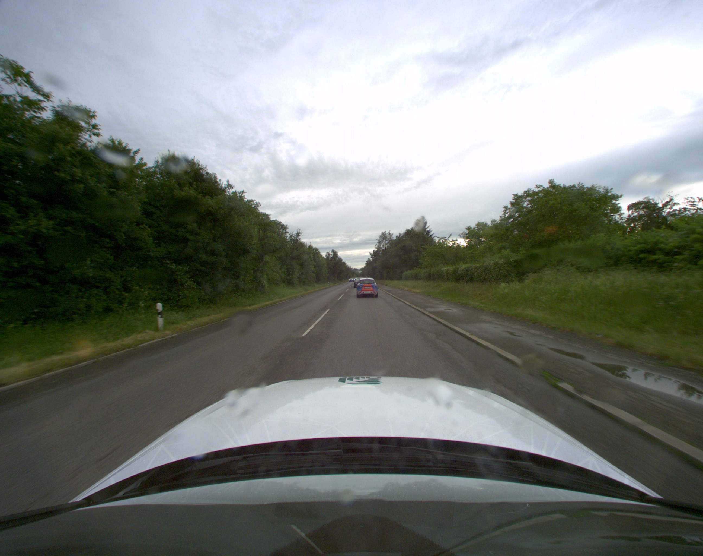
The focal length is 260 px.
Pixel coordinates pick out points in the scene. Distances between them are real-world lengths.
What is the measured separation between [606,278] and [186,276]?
19280 mm

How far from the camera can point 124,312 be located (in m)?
11.5

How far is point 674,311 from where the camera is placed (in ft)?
21.0

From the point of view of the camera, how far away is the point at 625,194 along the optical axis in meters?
19.7

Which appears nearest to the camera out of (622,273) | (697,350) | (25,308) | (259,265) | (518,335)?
(697,350)

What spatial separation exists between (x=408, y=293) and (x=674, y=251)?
1522 cm

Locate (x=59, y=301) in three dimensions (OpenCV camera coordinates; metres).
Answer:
(-9.92, 0.84, 8.79)

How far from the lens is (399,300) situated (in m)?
16.9

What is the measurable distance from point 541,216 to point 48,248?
2758 cm

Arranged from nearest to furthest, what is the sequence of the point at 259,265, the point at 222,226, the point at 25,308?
1. the point at 25,308
2. the point at 222,226
3. the point at 259,265

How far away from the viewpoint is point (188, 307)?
14145mm

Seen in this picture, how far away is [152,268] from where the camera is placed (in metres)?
13.8

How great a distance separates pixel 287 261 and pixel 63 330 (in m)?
28.2

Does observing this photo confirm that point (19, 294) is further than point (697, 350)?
Yes

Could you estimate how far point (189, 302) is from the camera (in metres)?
14.0

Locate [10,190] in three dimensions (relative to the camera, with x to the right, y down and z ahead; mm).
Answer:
(-9863, -2422, 7502)

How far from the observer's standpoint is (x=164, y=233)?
48.2ft

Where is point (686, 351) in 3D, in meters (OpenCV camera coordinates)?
(5.30, 1.18, 4.23)

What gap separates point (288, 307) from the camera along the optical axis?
15.4 metres

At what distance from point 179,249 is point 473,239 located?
33.2 meters

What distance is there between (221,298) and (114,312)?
8043 mm

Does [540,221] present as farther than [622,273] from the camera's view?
Yes
